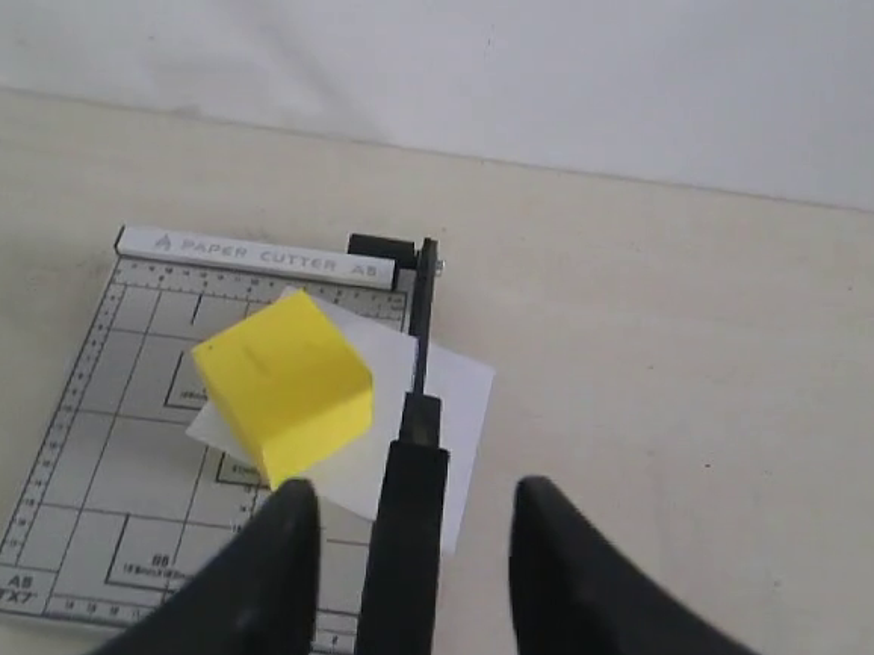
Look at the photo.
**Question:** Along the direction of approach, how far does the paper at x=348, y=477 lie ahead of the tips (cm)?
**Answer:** around 22.2 cm

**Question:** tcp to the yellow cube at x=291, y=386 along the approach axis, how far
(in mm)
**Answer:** around 200 mm

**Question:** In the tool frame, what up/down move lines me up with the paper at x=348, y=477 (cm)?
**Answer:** down: 12.7 cm

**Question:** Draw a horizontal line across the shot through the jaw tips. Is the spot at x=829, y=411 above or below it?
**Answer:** above

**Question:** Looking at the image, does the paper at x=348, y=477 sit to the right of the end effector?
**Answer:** no

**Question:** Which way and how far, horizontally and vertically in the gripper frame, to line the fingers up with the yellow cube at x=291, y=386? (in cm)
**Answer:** left: 5.5 cm, then down: 6.7 cm

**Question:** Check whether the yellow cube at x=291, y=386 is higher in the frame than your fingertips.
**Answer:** yes

